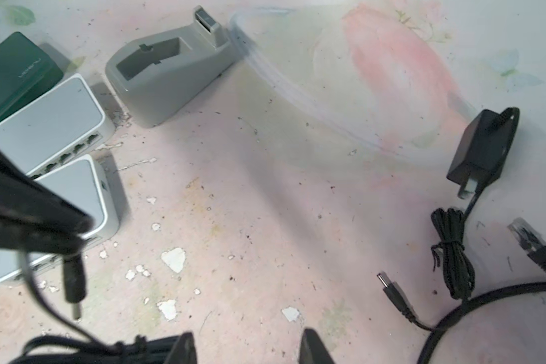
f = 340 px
Is 'go left' good advice for getting the gripper to the plug located at column 72, row 281, judging by the camera view?
Options: no | yes

yes

If the gripper traveled in a straight line from the camera to each object, which trip would be longer, the grey dispenser located at column 170, row 68 or the plug located at column 72, row 281?
Options: the grey dispenser | the plug

the grey dispenser

To put the green box located at column 7, row 73 dead centre, is aiming the camera a bit more to the left the correct fix?
Options: no | yes

yes

If a second camera were placed far out along the first camera's view direction, facing back at it, which object would it see as more distant, the grey dispenser located at column 170, row 68 or the plug located at column 72, row 281?
Options: the grey dispenser | the plug

the plug

Which way should the gripper move sideways to bump into the plug located at column 72, row 281, left or right, from the camera's view?
Options: left | right

left

